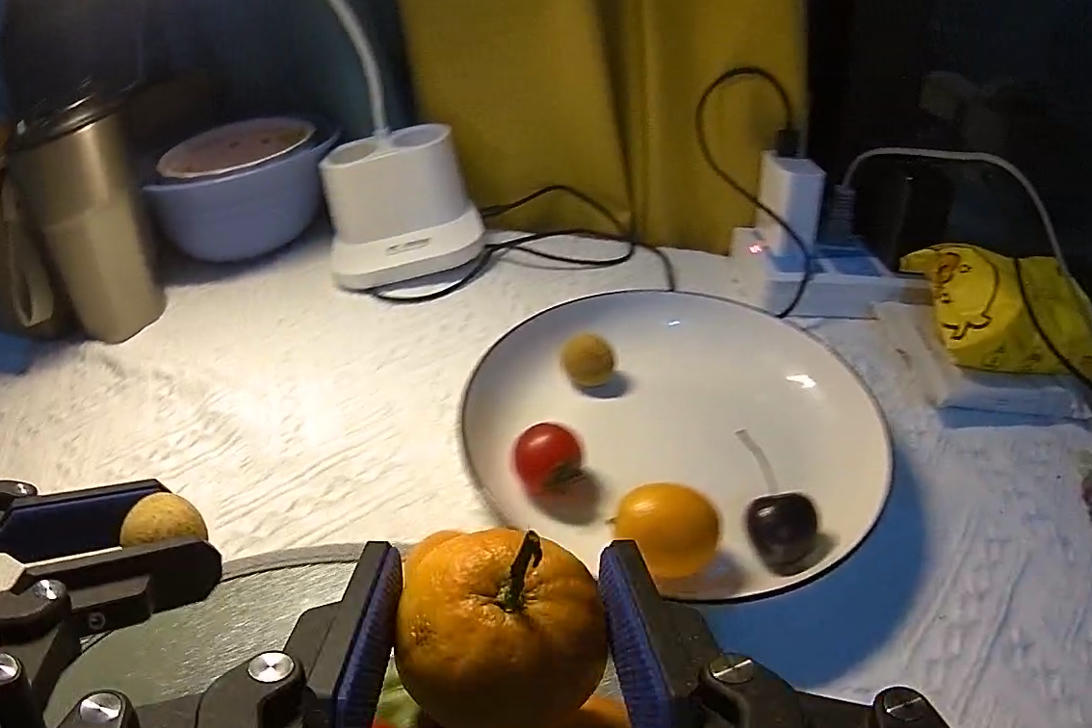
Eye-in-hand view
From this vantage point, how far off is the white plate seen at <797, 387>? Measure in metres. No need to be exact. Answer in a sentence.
In camera coordinates, the white plate seen at <797, 387> has a depth of 0.25 m.
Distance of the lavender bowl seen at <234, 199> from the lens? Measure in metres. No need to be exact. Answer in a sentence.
Measured from the camera, the lavender bowl seen at <234, 199> is 0.34 m away.
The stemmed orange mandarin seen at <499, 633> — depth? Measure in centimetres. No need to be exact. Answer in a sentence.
The stemmed orange mandarin seen at <499, 633> has a depth from the camera of 10 cm.
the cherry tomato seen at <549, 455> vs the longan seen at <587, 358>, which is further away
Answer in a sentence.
Of the cherry tomato seen at <549, 455> and the longan seen at <587, 358>, the one sitting further away is the longan.
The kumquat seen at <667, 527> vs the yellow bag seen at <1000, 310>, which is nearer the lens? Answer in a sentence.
Of the yellow bag seen at <1000, 310> and the kumquat seen at <667, 527>, the one nearer the lens is the kumquat.
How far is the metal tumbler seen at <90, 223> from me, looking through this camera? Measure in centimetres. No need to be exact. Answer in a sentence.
The metal tumbler seen at <90, 223> is at a depth of 28 cm.
